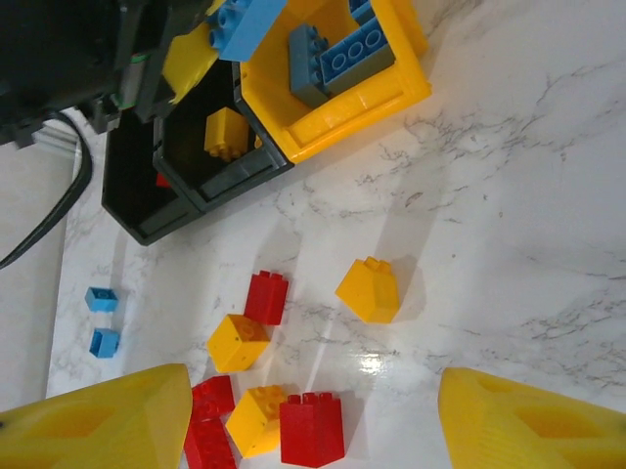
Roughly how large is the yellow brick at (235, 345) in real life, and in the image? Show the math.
Real span ~ 5.0 cm
Opposite edges: (217, 370), (254, 321)
Span in the image = sqrt((254 - 217)**2 + (370 - 321)**2) = 61 px
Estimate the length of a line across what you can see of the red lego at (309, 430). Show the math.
Real span ~ 4.3 cm
Opposite edges: (280, 431), (342, 429)
Span in the image = sqrt((342 - 280)**2 + (431 - 429)**2) = 62 px
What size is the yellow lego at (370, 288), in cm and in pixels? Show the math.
Real span ~ 4.2 cm
Opposite edges: (347, 274), (399, 307)
Span in the image = sqrt((399 - 347)**2 + (307 - 274)**2) = 62 px
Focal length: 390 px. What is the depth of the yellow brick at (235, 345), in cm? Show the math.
Depth = focal length * real span / span in the image = 390 * 5.0 / 61 = 32.0 cm
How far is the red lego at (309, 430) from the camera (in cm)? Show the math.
Depth = focal length * real span / span in the image = 390 * 4.3 / 62 = 27.0 cm
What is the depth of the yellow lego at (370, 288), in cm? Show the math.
Depth = focal length * real span / span in the image = 390 * 4.2 / 62 = 26.4 cm
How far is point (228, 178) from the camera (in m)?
0.348
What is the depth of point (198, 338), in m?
0.398
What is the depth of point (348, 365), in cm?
27.8
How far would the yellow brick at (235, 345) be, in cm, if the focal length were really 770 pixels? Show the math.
Depth = focal length * real span / span in the image = 770 * 5.0 / 61 = 63.1 cm
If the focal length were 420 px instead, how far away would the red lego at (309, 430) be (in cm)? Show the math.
Depth = focal length * real span / span in the image = 420 * 4.3 / 62 = 29.1 cm
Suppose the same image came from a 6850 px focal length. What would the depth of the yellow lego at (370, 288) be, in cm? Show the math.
Depth = focal length * real span / span in the image = 6850 * 4.2 / 62 = 464.0 cm
